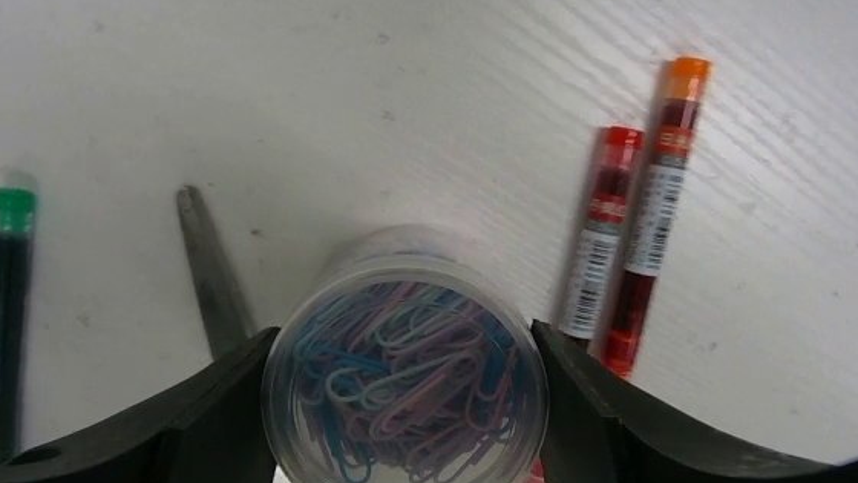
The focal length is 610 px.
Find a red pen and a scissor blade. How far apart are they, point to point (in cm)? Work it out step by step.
Red pen: at (690, 72), depth ≈ 15.7 cm
Scissor blade: at (225, 318), depth ≈ 17.0 cm
Difference across the image ≈ 14.1 cm
Depth difference = 17.0 - 15.7 = 1.3 cm
Total distance = √(difference across the image² + depth difference²) = √(14.1² + 1.3²) = 14.2 cm
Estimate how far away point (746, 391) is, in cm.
18.2
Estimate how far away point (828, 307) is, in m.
0.18
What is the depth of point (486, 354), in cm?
12.8
